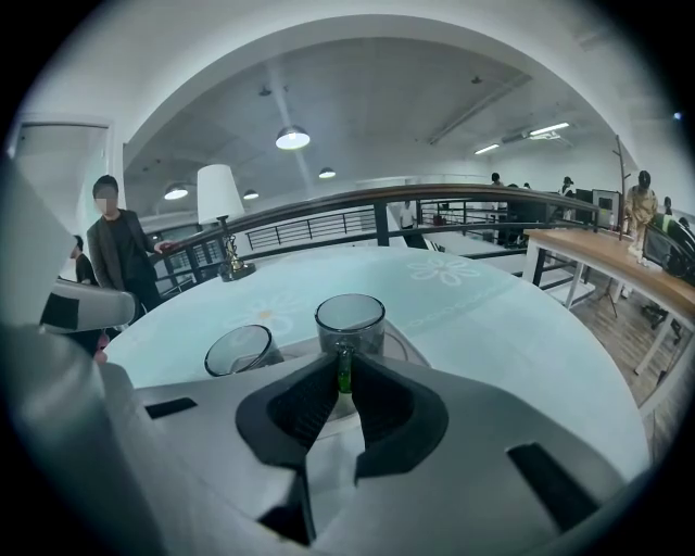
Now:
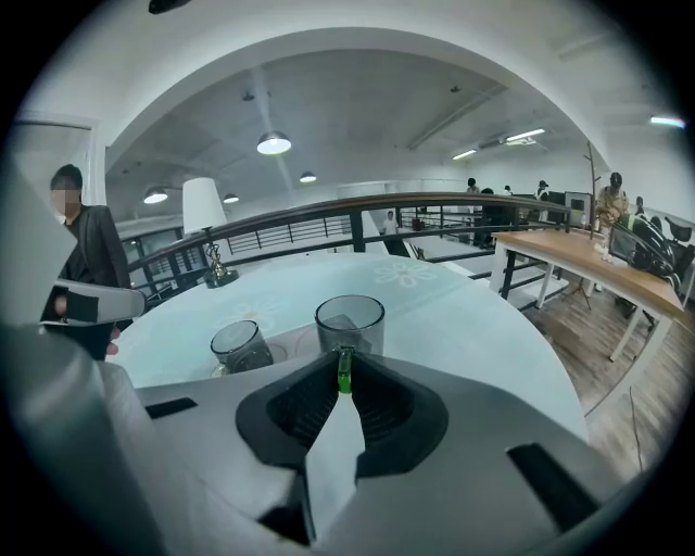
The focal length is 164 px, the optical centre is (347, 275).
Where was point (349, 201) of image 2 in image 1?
[373, 192]
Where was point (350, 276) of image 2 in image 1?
[380, 271]
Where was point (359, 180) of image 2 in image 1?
[379, 176]
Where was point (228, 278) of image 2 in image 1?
[244, 271]
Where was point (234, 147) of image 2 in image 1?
[252, 143]
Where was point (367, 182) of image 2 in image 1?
[387, 178]
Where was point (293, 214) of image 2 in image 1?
[311, 206]
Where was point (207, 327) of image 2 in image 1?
[218, 326]
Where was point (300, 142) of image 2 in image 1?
[318, 137]
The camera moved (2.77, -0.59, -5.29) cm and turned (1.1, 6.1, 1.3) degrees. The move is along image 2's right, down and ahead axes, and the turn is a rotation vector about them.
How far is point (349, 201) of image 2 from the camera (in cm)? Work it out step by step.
Match in image 1: (373, 192)
Lens distortion: small
Corrected for the turn = (373, 192) rotated by (-1.1, -6.1, -1.3) degrees = (353, 196)
Disparity in y = 196 - 201 = -5 px, too small to triangulate
Estimated depth ≈ 80.0 cm
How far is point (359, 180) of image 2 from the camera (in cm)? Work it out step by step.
Match in image 1: (379, 176)
Lens distortion: too large to triangulate
Estimated depth ≈ 519.6 cm
